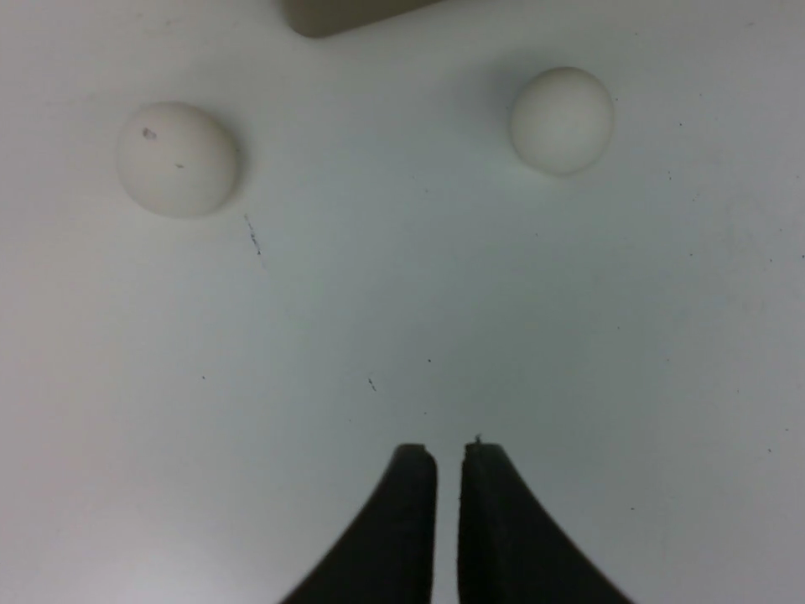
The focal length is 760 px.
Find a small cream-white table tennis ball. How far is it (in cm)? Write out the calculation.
Position in the image: (175, 145)
Edges: (117, 160), (237, 160)
Apparent size = 237 − 117 = 120 px
Physical size ≈ 4.0 cm
Distance from the camera = focal length × physical size / apparent size = 760 × 4.0 / 120 = 25.3 cm
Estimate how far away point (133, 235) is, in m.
0.282
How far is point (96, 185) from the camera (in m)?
0.284
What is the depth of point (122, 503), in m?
0.259
